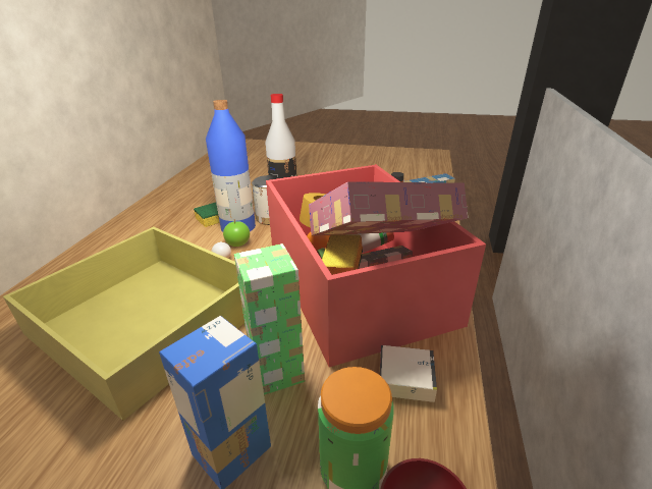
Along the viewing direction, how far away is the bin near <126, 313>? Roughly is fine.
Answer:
0.74 meters.
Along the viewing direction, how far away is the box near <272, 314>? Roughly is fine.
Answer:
0.52 meters.
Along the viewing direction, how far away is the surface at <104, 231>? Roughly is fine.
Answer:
1.02 meters.
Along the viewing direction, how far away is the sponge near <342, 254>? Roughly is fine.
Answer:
0.66 meters.
